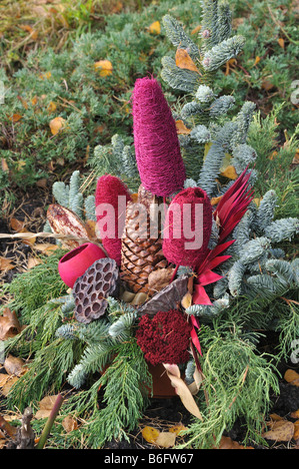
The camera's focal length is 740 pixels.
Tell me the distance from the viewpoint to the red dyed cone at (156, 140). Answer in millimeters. About 999 mm.
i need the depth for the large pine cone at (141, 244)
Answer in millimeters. Approximately 1051 mm.
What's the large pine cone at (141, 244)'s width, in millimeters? That'd be about 56 mm.
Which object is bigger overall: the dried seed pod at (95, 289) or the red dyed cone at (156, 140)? my pick is the red dyed cone
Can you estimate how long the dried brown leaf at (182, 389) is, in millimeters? I make the dried brown leaf at (182, 389) about 89 mm.
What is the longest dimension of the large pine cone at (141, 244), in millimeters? Around 150 mm, longest side.
